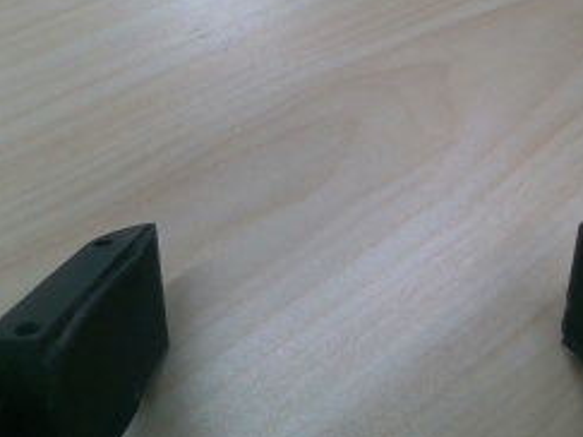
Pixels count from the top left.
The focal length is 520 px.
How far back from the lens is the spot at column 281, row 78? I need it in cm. It's roughly 14.1 centimeters from the lens.
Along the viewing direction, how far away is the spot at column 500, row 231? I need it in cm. Somewhere near 11.6 centimeters.
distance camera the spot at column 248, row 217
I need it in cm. Roughly 12.1 centimeters from the viewpoint.
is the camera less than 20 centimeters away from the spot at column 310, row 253 Yes
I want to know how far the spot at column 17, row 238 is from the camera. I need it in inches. The depth is 4.7 inches.
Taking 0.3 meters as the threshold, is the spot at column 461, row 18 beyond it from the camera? No
